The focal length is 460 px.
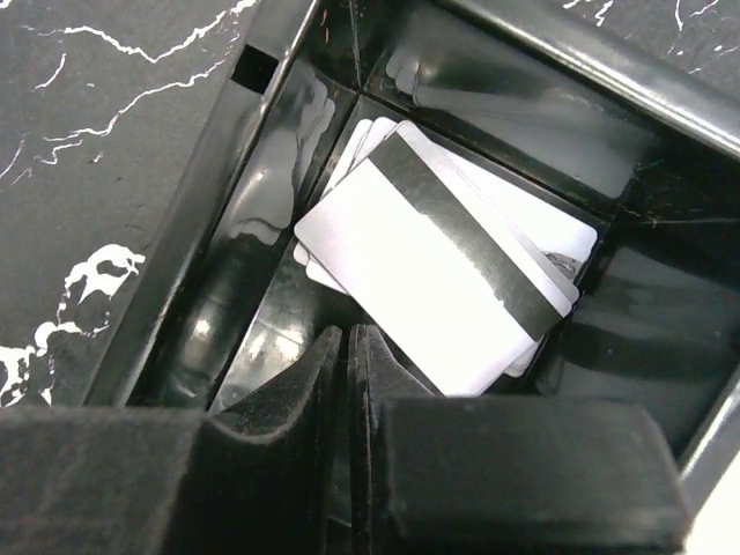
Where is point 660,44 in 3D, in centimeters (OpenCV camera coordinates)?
(9.9, -8.1, 15.3)

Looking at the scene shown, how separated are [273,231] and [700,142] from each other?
101mm

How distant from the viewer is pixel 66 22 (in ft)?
0.510

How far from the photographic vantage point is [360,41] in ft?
0.366

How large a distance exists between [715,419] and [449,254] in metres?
0.085

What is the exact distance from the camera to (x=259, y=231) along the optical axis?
4.56 inches

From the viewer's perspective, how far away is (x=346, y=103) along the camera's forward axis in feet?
0.469

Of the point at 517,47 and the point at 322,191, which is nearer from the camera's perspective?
the point at 517,47

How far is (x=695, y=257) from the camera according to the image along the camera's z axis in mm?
111

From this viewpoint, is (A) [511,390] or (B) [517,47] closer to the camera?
(B) [517,47]

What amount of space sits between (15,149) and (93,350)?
77mm

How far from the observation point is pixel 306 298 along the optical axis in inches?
6.27

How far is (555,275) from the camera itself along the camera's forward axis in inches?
6.13

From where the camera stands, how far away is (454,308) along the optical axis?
155mm

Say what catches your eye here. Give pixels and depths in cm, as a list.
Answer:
- black tray (208, 231): 8.4 cm

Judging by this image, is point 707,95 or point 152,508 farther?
point 707,95

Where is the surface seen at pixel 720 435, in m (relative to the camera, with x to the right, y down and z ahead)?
(0.068, 0.030, 0.087)
